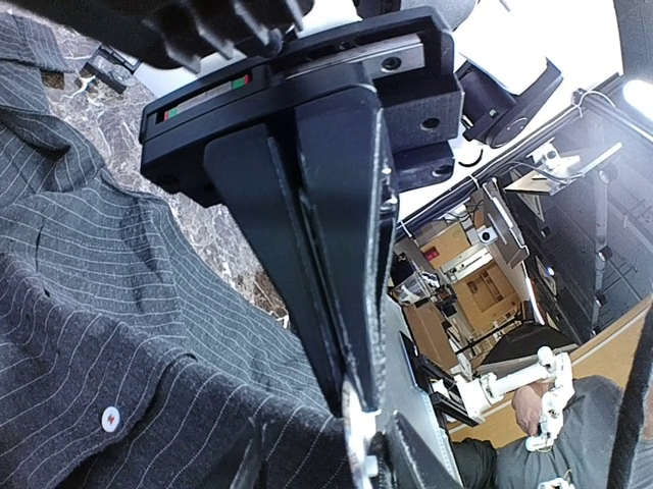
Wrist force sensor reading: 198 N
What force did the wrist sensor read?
198 N
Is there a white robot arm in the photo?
Yes, there is.
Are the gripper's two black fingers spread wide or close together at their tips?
The gripper's fingers are close together at their tips.
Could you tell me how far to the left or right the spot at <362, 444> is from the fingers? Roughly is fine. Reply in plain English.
For the spot at <362, 444>: 9 millimeters right.
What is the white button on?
The white button is on the dark pinstriped garment.
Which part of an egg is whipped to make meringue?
The egg white
